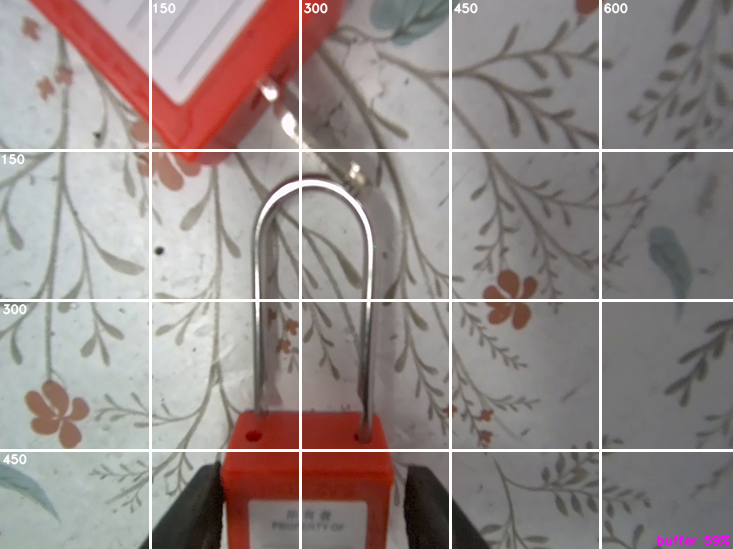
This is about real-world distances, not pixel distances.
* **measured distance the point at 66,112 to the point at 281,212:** 5.1 cm
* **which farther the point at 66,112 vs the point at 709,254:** the point at 709,254
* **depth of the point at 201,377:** 9.2 cm
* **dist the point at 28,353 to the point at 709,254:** 17.2 cm
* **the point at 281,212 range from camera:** 8.4 cm
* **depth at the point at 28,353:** 8.3 cm
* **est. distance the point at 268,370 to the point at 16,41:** 8.8 cm
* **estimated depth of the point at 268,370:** 9.4 cm
